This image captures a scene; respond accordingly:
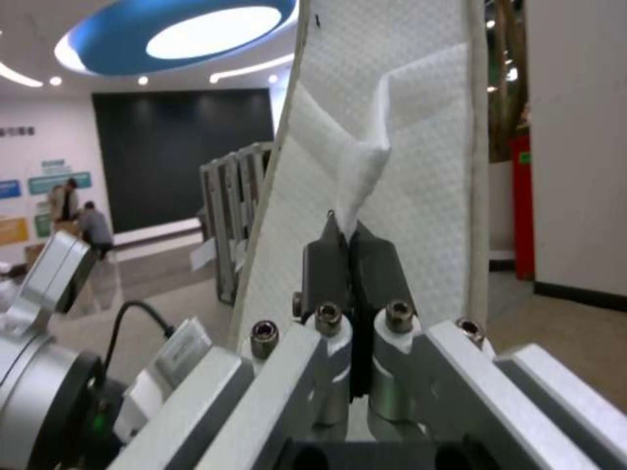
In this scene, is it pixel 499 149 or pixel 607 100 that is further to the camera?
pixel 499 149

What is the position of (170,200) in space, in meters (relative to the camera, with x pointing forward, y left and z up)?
(5.541, 2.560, 0.425)

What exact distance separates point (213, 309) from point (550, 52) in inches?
78.79

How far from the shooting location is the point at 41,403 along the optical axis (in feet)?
0.68

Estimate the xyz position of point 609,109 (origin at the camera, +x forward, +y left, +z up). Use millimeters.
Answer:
(1162, -1104, 345)

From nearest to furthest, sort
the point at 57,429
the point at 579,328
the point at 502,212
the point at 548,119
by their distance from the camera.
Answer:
1. the point at 57,429
2. the point at 579,328
3. the point at 548,119
4. the point at 502,212

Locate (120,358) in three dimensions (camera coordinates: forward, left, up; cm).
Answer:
(165.3, 103.8, -50.6)

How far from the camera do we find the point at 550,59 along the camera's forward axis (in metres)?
1.31

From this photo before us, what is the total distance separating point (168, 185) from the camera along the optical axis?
5522mm

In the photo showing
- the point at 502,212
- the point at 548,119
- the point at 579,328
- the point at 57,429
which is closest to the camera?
the point at 57,429

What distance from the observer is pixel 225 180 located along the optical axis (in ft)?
6.21

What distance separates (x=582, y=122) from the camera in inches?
48.79

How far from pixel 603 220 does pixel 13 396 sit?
5.502 feet

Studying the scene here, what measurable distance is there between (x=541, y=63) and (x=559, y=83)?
103 mm

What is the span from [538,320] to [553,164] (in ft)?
1.76

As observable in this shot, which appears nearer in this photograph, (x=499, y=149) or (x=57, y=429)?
(x=57, y=429)

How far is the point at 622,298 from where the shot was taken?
3.803ft

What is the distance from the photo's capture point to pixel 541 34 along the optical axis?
1.33m

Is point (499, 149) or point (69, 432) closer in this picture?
point (69, 432)

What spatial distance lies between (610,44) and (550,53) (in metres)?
0.19

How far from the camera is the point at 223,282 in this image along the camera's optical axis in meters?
2.00

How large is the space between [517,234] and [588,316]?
552 mm

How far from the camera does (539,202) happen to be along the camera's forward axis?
1.41 meters
